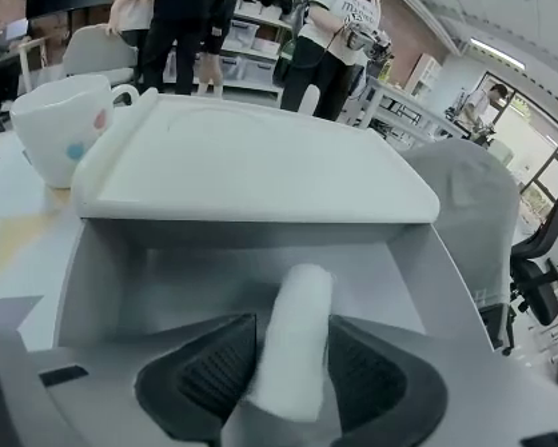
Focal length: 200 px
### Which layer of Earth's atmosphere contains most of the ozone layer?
Most of the ozone layer is in the stratosphere.

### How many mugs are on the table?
There is one mug on the table.

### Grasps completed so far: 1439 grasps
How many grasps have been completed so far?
So far, 1439 grasps have been completed.

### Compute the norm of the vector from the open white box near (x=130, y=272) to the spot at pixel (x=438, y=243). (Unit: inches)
Roughly 9.5 inches

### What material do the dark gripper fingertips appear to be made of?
They appear to be made of black rubber or a similar soft plastic.

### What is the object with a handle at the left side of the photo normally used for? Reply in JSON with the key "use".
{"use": "holding drinks"}

